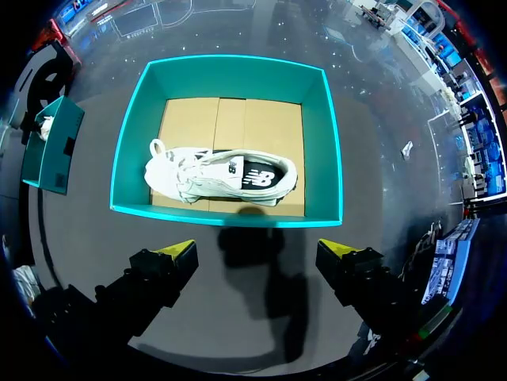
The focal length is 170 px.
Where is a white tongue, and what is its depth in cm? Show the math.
Position in the image: (227, 171)
Endpoints: (203, 169), (243, 172)
Size in pixels = √((243 − 203)² + (172 − 169)²) = 40 px
Physical size ≈ 6.4 cm
Distance from the camera = focal length × physical size ÷ size in pixels = 170 × 6.4 ÷ 40 = 27.2 cm
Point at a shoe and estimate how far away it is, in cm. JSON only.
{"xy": [185, 174], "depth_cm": 25.9}
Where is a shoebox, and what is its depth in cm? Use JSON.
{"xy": [217, 102], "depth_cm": 37.3}
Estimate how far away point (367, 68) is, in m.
0.490
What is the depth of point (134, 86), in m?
0.357
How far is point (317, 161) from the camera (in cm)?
31.4
